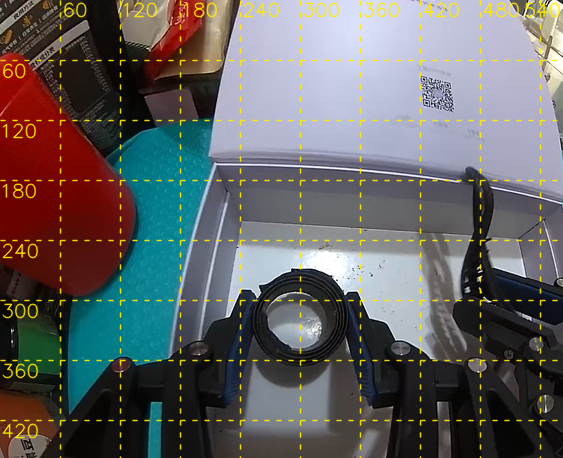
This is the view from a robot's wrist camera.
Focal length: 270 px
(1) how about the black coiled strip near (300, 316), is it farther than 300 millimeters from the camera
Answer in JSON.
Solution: {"estimate": false}
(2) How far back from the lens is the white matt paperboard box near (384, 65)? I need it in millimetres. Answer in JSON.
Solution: {"estimate_mm": 109}
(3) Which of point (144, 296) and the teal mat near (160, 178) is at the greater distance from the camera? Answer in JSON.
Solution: {"estimate": "teal mat near (160, 178)"}
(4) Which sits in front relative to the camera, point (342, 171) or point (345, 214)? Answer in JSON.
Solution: {"estimate": "point (342, 171)"}
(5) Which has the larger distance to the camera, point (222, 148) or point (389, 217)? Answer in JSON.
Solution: {"estimate": "point (389, 217)"}
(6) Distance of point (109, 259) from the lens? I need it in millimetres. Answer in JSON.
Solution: {"estimate_mm": 148}
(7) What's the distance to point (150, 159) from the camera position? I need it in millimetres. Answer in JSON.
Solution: {"estimate_mm": 193}
